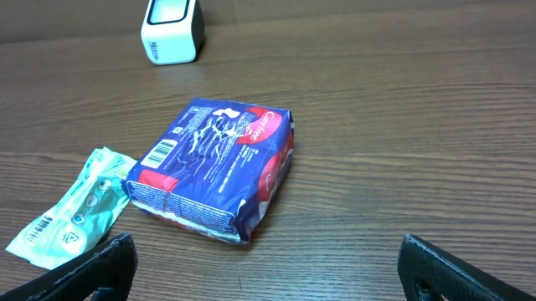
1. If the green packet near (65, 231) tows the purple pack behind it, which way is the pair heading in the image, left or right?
left
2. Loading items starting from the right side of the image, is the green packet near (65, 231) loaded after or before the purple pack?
after
